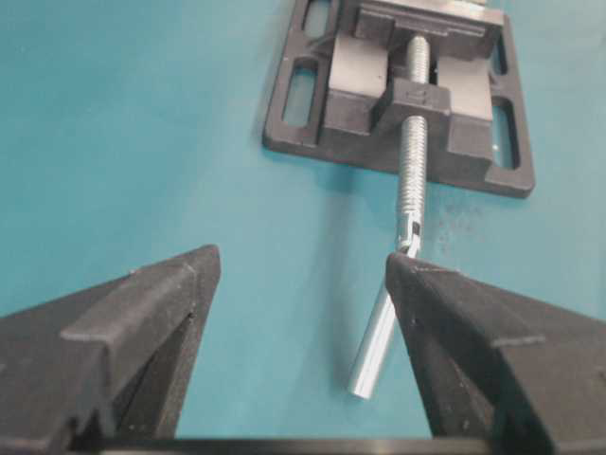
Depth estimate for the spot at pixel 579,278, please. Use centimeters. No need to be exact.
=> Estimated at 34 centimeters.
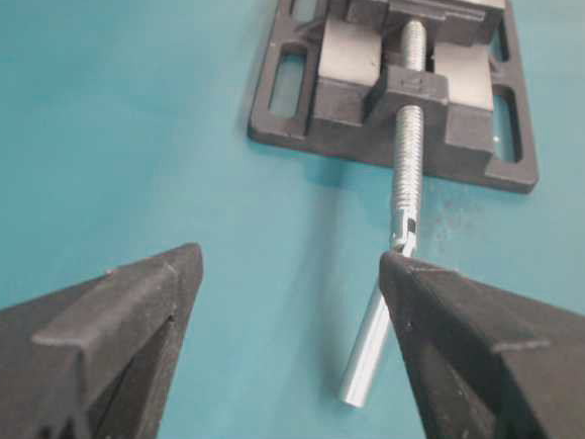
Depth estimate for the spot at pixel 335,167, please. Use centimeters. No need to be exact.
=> Estimated at 36 centimeters.
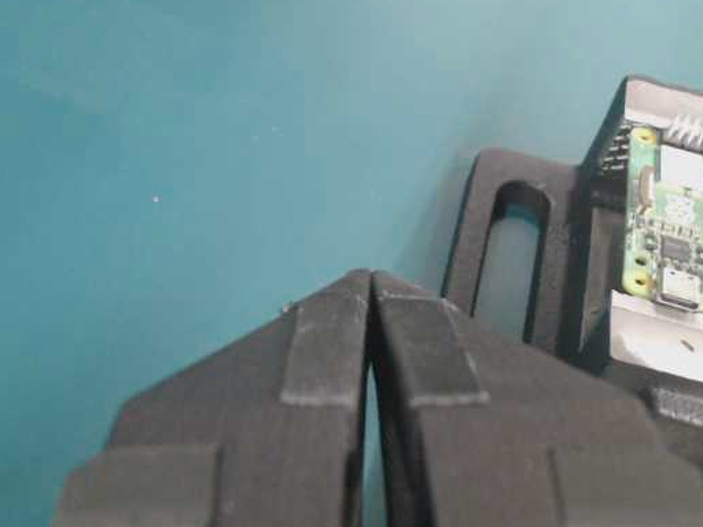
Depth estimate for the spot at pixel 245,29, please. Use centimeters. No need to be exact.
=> Estimated at 31 centimeters.
